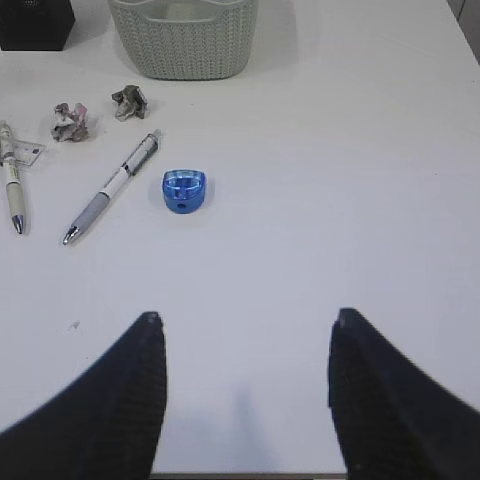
object width the blue sharpener	35 mm.
distance camera to the grey-barrelled pen at (149, 145)	467 mm.
the blue sharpener camera range	425 mm.
